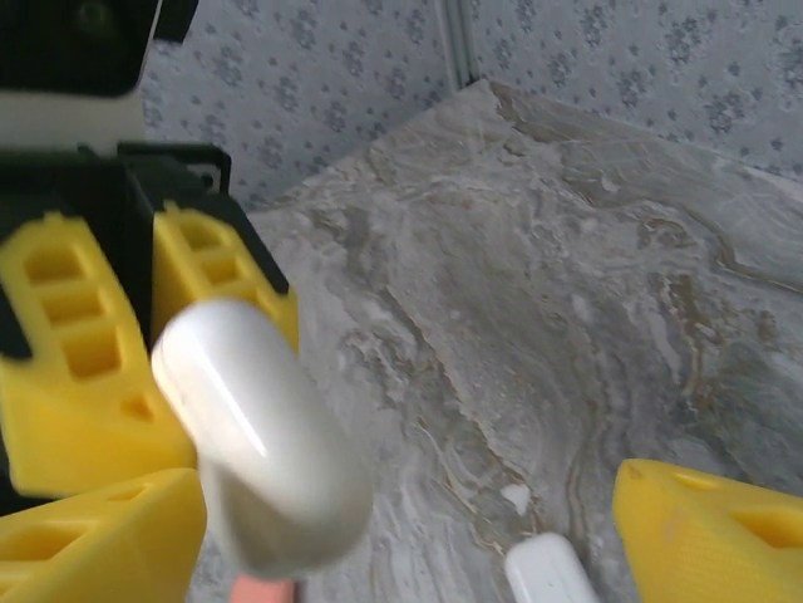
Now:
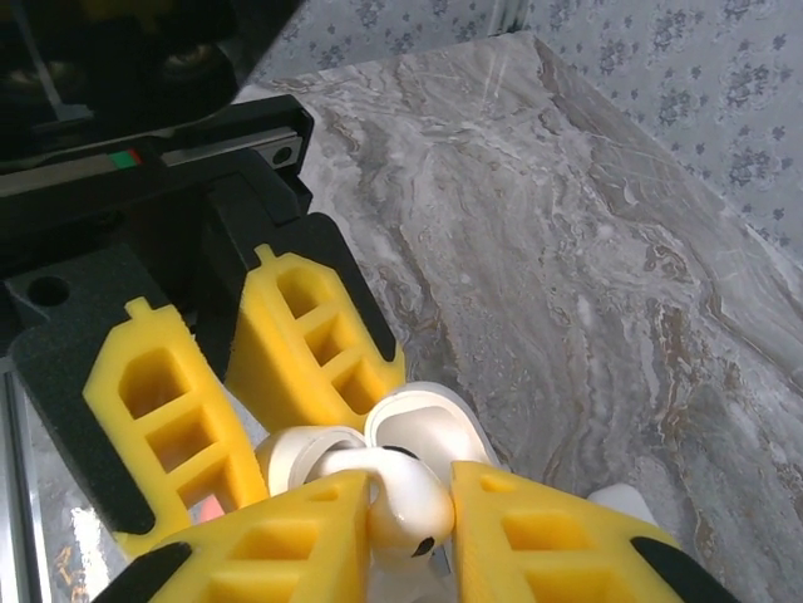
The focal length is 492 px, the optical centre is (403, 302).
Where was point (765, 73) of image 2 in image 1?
[694, 23]
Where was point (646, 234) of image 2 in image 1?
[634, 213]
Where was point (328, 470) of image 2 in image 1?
moved
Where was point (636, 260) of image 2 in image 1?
[628, 242]
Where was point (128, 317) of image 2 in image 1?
moved
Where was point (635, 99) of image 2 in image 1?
[595, 96]
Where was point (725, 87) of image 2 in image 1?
[665, 50]
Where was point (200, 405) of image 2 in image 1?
moved
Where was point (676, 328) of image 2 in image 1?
[687, 294]
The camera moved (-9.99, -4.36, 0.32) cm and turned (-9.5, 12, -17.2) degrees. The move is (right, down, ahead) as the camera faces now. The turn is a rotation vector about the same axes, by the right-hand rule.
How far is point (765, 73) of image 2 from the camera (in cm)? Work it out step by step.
Same point in image 1: (694, 23)
Lens distortion: small
Without the rotation = (694, 23) rotated by (9.5, -12, 17.2) degrees = (666, 32)
Disparity in x = 666 - 765 = -99 px
Pixels from centre = 666 - 403 = 263 px
Depth = (focal length · move right - pixels from centre · move ahead) / disparity = (492 · (-9.99) - 263 · 0.32) / (-99) = (-4915.08 - 84.16) / (-99) = -4999.24 / (-99) = 50.5 cm
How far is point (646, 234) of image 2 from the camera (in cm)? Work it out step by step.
Same point in image 1: (634, 213)
Lens distortion: small
Without the rotation = (634, 213) rotated by (9.5, -12, 17.2) degrees = (551, 192)
Disparity in x = 551 - 646 = -95 px
Pixels from centre = 551 - 403 = 148 px
Depth = (focal length · move right - pixels from centre · move ahead) / disparity = (492 · (-9.99) - 148 · 0.32) / (-95) = (-4915.08 - 47.36) / (-95) = -4962.44 / (-95) = 52.2 cm
